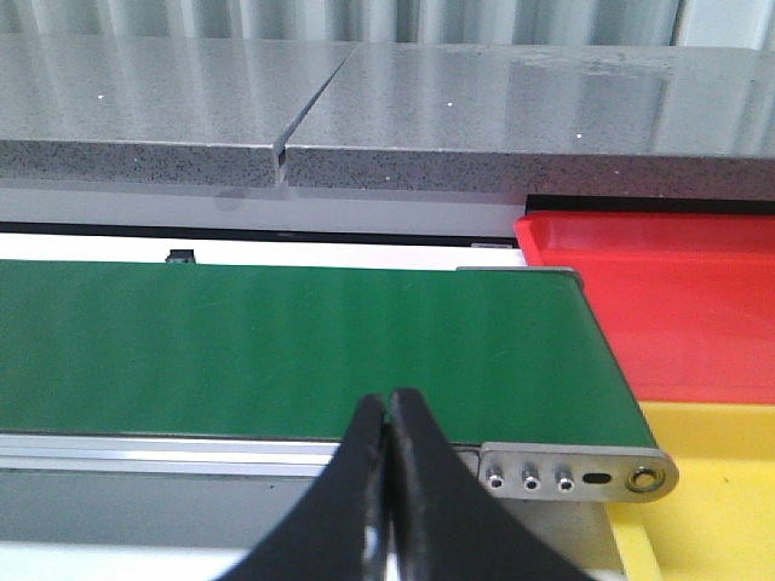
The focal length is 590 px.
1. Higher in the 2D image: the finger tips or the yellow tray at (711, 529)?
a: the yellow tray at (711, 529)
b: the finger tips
b
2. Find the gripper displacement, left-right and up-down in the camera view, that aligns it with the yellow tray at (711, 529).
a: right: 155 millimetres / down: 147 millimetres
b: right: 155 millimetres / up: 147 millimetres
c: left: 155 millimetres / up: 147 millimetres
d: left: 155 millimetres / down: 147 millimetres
a
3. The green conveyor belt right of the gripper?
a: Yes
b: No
b
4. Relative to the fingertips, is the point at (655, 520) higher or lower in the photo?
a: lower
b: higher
a
